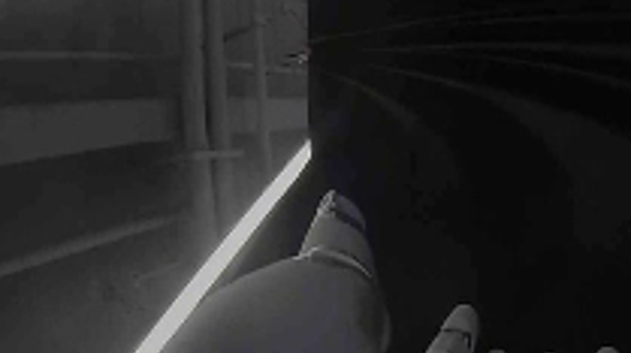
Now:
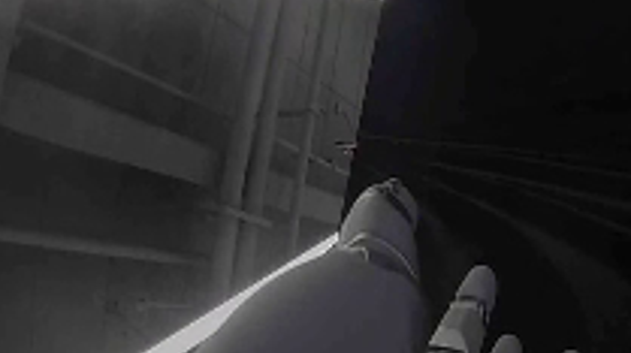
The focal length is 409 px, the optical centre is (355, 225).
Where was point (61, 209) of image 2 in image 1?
[34, 223]
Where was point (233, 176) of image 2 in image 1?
[193, 118]
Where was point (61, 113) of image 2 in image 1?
[7, 131]
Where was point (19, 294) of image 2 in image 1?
[18, 323]
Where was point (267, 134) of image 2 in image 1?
[217, 63]
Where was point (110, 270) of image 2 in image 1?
[97, 258]
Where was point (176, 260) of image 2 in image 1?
[158, 222]
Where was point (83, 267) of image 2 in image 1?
[70, 267]
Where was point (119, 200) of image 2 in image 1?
[87, 188]
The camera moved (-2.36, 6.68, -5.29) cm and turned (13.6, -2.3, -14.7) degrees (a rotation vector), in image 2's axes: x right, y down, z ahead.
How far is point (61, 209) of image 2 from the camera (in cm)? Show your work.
In image 1: (34, 223)
Lens distortion: too large to triangulate
Depth: about 193.3 cm
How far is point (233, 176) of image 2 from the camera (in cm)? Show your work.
In image 1: (193, 118)
Lens distortion: too large to triangulate
Depth: about 228.8 cm
